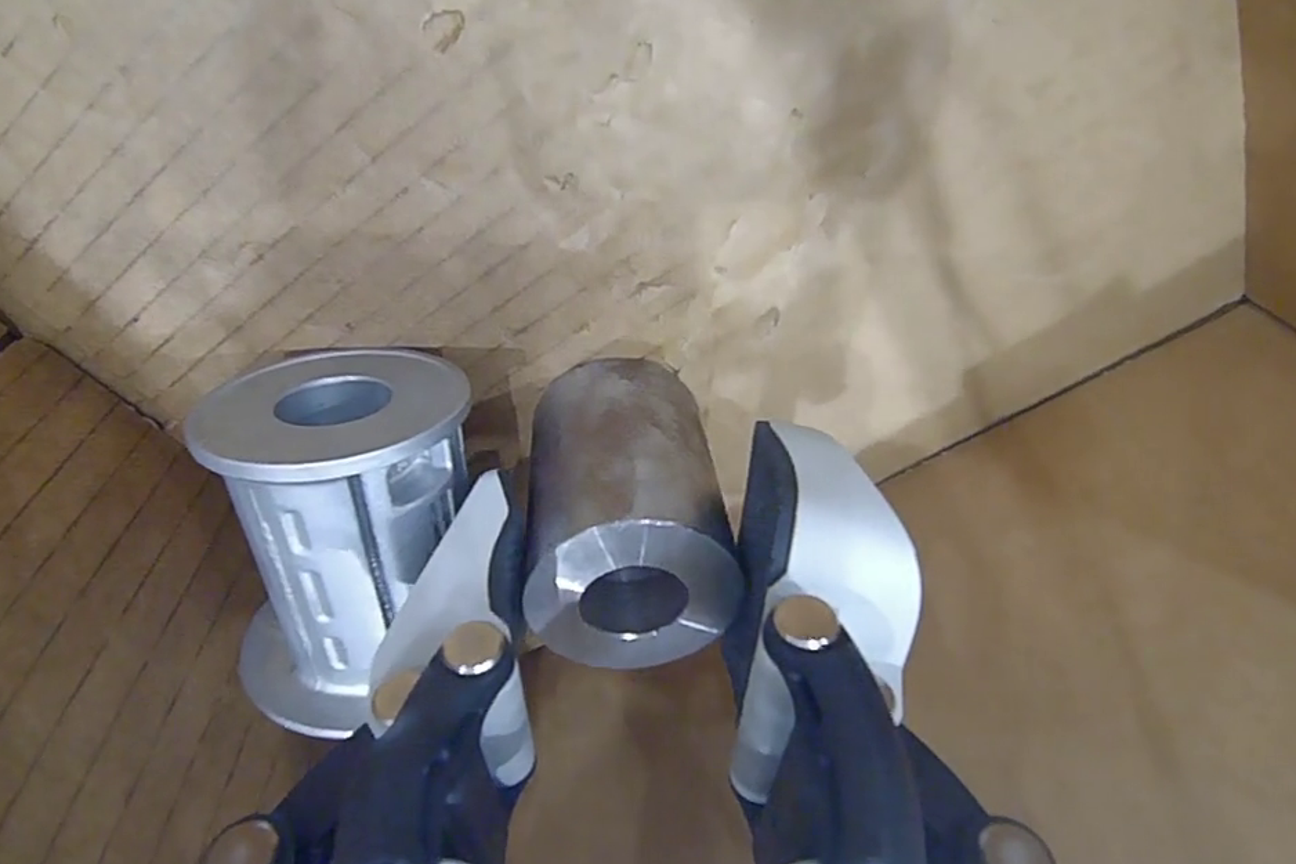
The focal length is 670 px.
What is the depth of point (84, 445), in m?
0.126
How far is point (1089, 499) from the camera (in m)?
0.139
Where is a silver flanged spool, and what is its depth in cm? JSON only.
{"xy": [330, 494], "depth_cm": 10.3}
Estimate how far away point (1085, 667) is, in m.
0.119
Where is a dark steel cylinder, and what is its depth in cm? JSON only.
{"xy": [622, 505], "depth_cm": 10.5}
